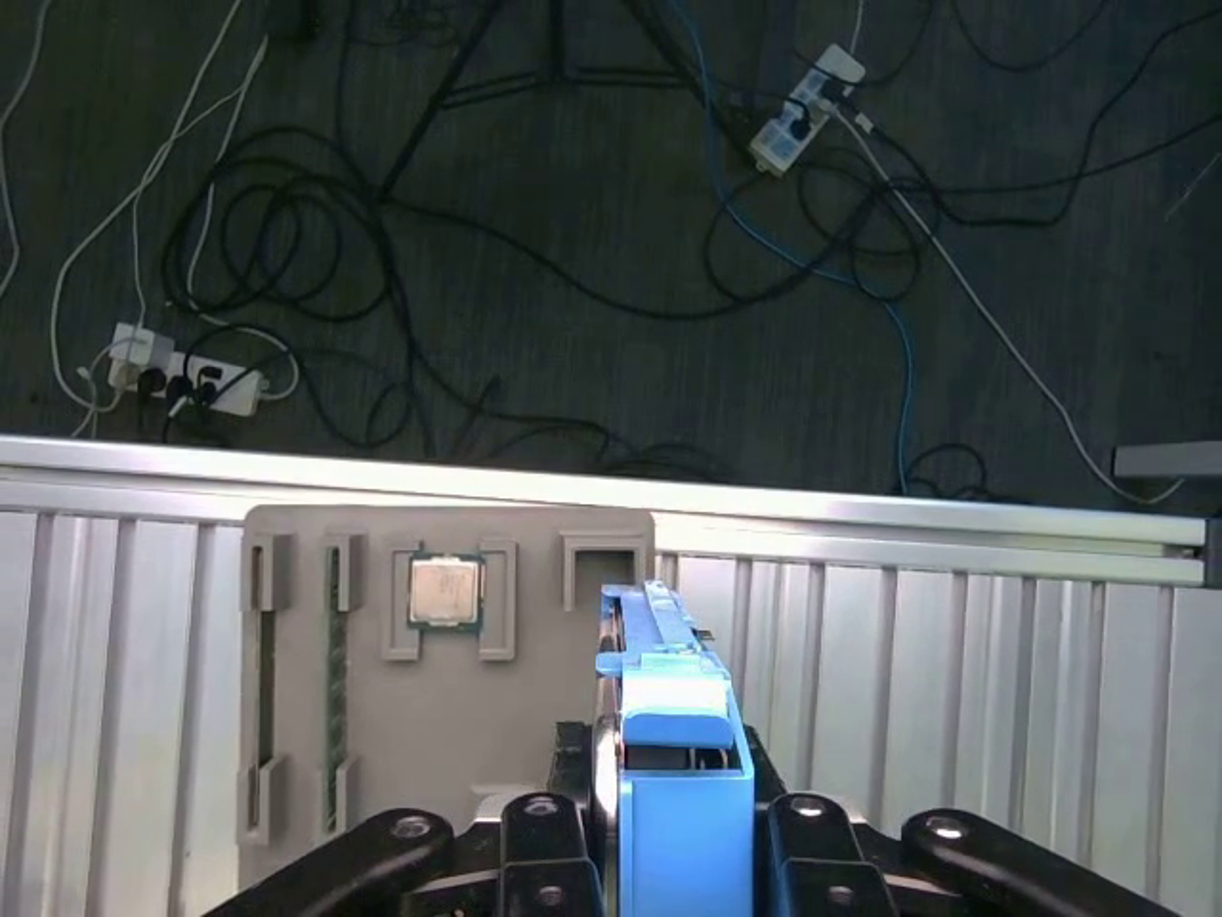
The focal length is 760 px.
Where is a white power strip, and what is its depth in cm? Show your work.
Pixel: (778, 144)
Edges: (759, 169), (850, 56)
Size in the image = sqrt((850 - 759)^2 + (169 - 56)^2) = 145 px
Actual size ≈ 25.2 cm
Distance = focal length * actual size / size in the image = 760 * 25.2 / 145 = 132.1 cm
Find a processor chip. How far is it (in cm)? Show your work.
Pixel: (447, 583)
Edges: (409, 592), (480, 592)
Size in the image = 480 - 409 = 71 px
Actual size ≈ 3.4 cm
Distance = focal length * actual size / size in the image = 760 * 3.4 / 71 = 36.4 cm
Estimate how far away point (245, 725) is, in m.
0.363
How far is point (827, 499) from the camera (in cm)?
39.8
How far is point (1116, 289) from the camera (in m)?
1.277
